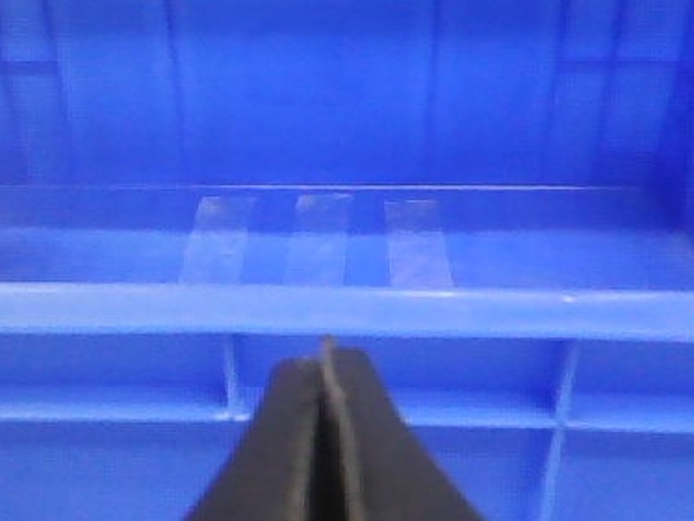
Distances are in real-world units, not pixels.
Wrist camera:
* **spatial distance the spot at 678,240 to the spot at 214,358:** 35.3 cm
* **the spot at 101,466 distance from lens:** 21.4 cm
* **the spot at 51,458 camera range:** 21.2 cm
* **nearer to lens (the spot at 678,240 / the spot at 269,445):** The spot at 269,445
